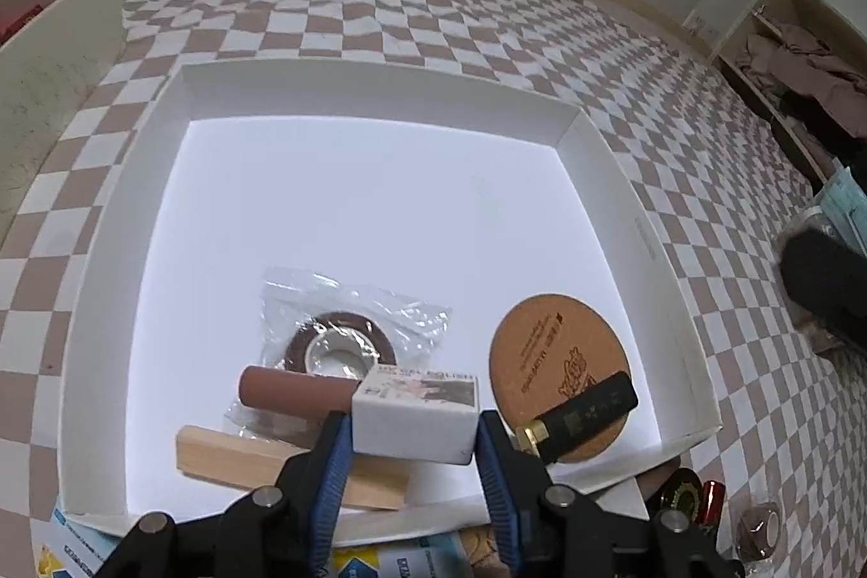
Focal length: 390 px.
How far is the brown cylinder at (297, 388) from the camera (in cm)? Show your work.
Actual span ~ 1.5 cm
Opposite edges: (294, 415), (300, 372)
Span in the image = sqrt((300 - 294)**2 + (415 - 372)**2) = 43 px
Distance from the camera = focal length * actual span / span in the image = 390 * 1.5 / 43 = 13.6 cm
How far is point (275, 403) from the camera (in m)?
0.132
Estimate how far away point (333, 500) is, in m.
0.087
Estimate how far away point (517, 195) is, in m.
0.266
